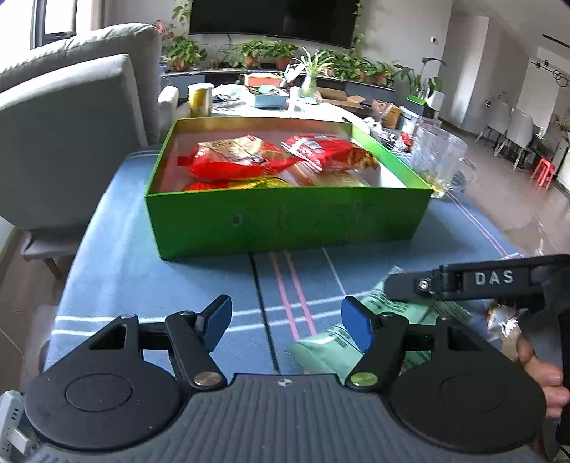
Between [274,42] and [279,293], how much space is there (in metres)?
2.460

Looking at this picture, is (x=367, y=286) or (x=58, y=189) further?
(x=58, y=189)

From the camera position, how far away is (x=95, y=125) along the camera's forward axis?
0.365 metres

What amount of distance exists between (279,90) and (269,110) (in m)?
0.175

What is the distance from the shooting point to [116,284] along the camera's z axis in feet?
0.636

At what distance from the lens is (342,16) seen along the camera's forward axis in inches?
77.46

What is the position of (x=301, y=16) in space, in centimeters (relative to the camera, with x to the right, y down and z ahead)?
(15.8, -200.3, 189.8)

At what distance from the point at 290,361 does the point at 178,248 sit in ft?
0.435

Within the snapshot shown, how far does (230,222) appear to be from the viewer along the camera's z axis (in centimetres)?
21.6

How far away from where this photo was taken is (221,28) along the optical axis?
1796 millimetres

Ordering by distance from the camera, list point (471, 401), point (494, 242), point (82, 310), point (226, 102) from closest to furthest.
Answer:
point (471, 401)
point (82, 310)
point (494, 242)
point (226, 102)

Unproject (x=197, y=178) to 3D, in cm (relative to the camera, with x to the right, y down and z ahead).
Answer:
(-8.3, -5.1, 24.2)

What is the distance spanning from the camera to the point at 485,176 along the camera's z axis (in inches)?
87.72

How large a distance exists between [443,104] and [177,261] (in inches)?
182.80

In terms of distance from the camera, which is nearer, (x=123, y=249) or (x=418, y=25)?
(x=123, y=249)

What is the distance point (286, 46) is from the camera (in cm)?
199.6

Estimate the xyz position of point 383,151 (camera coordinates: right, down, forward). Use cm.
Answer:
(12.9, -10.5, 32.3)

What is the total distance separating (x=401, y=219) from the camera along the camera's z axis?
0.860 ft

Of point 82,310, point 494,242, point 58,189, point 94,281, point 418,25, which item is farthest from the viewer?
point 418,25

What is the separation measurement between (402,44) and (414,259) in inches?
128.28

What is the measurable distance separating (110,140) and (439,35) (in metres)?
3.821

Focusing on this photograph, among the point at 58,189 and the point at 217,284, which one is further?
the point at 58,189

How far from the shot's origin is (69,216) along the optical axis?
0.576 m
